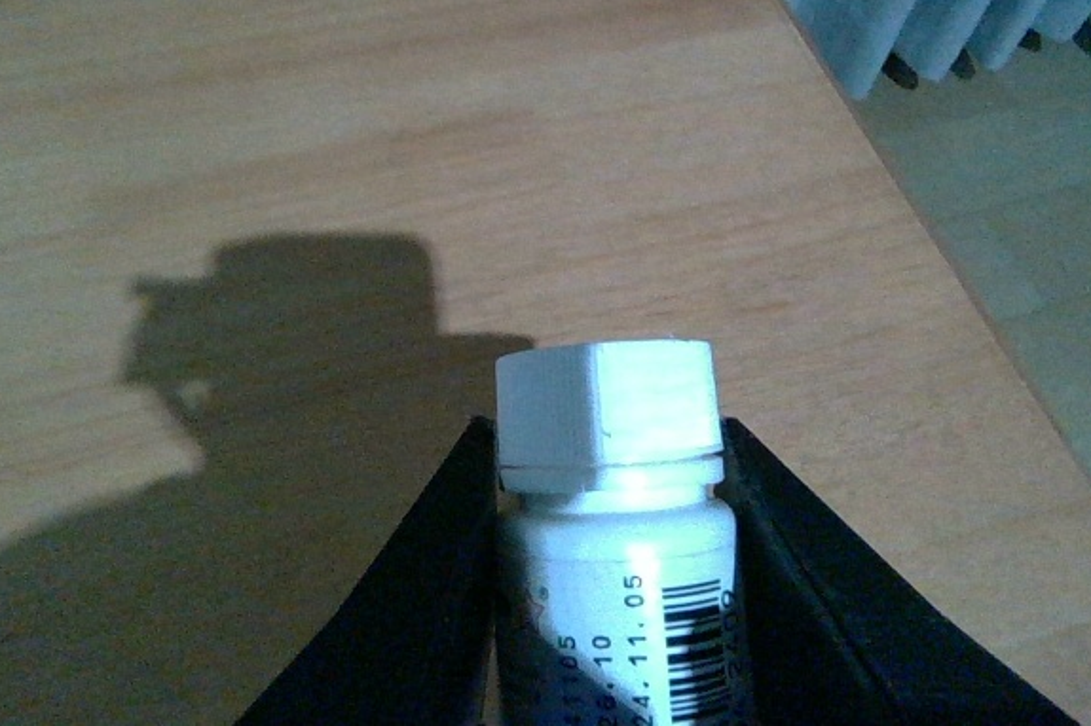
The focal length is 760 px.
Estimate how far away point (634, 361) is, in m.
0.083
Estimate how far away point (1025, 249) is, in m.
0.801
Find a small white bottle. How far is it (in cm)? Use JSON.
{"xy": [619, 632], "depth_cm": 7.4}
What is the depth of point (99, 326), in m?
0.162
